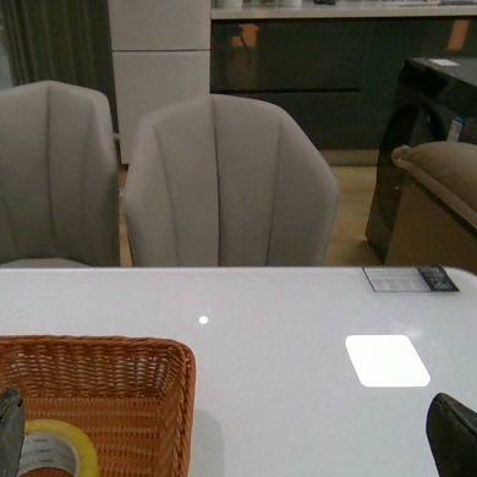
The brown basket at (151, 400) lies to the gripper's left.
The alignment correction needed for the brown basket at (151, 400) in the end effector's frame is 0.05m left and 0.30m down.
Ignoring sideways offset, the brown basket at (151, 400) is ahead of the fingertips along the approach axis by 0.33m.
